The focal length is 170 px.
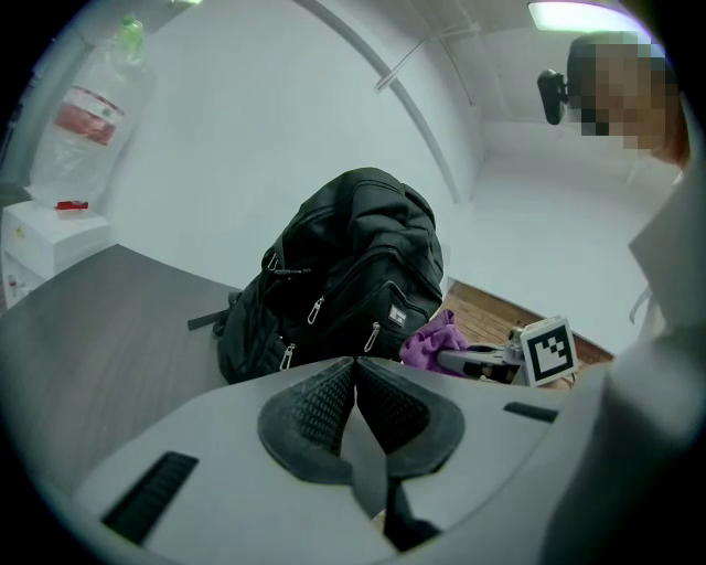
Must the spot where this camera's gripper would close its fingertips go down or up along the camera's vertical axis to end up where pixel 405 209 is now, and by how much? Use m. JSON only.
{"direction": "up", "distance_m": 0.157}

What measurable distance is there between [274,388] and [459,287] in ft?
6.030

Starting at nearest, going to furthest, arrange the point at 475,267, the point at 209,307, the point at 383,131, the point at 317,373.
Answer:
the point at 317,373, the point at 209,307, the point at 383,131, the point at 475,267

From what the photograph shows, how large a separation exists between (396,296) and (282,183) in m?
0.642

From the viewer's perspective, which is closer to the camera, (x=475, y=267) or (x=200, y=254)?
(x=200, y=254)

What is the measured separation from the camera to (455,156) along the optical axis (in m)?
1.130

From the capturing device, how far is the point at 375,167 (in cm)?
81.8

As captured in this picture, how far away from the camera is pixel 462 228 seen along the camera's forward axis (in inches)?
59.04

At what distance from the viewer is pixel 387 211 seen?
0.738 feet

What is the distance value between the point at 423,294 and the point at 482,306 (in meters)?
1.489

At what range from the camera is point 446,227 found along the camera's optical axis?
1.492 meters

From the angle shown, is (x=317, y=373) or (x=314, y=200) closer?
(x=317, y=373)

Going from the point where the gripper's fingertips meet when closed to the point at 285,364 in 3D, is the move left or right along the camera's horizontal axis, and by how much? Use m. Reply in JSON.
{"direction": "left", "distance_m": 0.112}

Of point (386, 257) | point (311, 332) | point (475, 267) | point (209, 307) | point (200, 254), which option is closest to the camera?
point (386, 257)

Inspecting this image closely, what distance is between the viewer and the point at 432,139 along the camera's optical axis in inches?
36.90

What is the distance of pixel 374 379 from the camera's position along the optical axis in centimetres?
8.6

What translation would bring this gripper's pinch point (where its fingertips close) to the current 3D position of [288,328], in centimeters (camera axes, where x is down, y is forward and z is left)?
(3.0, 14.2, 11.1)

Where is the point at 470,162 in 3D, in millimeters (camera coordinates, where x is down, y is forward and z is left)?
(-1171, 1308, -1210)

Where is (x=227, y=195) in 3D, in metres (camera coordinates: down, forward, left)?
(-0.299, 0.500, 0.464)

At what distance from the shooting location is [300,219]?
0.817 feet

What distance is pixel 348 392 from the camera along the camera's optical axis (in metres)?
0.095

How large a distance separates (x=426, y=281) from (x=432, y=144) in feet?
4.204

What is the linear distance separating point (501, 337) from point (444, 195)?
1343 millimetres

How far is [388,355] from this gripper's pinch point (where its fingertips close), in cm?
18.2

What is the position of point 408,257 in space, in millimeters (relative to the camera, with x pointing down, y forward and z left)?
(-30, 259, -89)

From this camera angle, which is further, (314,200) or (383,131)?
(383,131)

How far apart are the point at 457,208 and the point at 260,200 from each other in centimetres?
177.8
